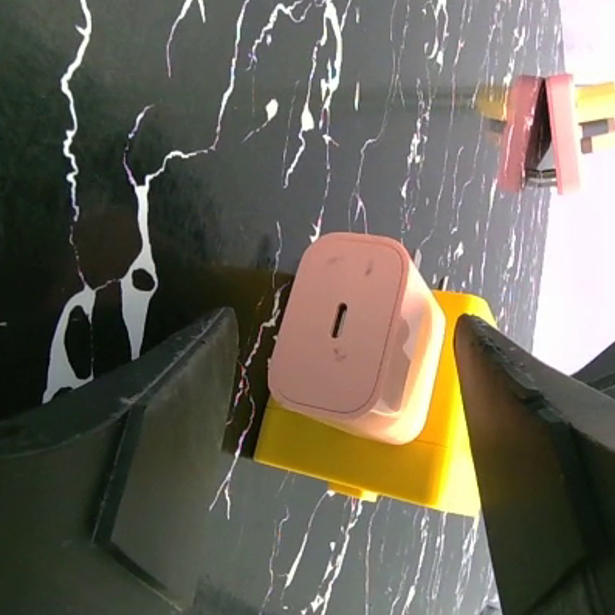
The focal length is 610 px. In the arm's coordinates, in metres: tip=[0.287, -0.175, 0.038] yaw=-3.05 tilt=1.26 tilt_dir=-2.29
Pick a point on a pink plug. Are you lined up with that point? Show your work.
Pink plug: at (352, 338)
Where the gripper would land, going straight down: (346, 334)
Offset right in the image ≈ -0.016 m
Offset up in the image ≈ 0.004 m
Image right, in the arm's axes = (cos(yaw), sin(yaw)) = (cos(-3.05), sin(-3.05)) = (-0.996, -0.091)
Image up, in the arm's axes = (-sin(yaw), cos(yaw)) = (0.091, -0.996)
Move = offset right × image right + offset up × image up = -0.016 × (-0.996, -0.091) + 0.004 × (0.091, -0.996) = (0.016, -0.003) m
Goal = tip + move = (0.287, -0.175) + (0.016, -0.003) = (0.303, -0.178) m
Distance to move = √(0.016² + (-0.003)²) = 0.016 m
Lined up (within 0.02 m)? 0.016 < 0.02, so yes
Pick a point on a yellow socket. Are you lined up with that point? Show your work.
Yellow socket: at (391, 460)
Where the gripper would land, going straight down: (346, 334)
Offset right in the image ≈ 0.009 m
Offset up in the image ≈ -0.035 m
Image right, in the arm's axes = (cos(yaw), sin(yaw)) = (cos(-3.05), sin(-3.05)) = (-0.996, -0.091)
Image up, in the arm's axes = (-sin(yaw), cos(yaw)) = (0.091, -0.996)
Move = offset right × image right + offset up × image up = 0.009 × (-0.996, -0.091) + (-0.035) × (0.091, -0.996) = (-0.012, 0.034) m
Goal = tip + move = (0.287, -0.175) + (-0.012, 0.034) = (0.275, -0.141) m
Distance to move = √((-0.012)² + 0.034²) = 0.036 m
Lined up (within 0.02 m)? 0.036 ≥ 0.02, so no
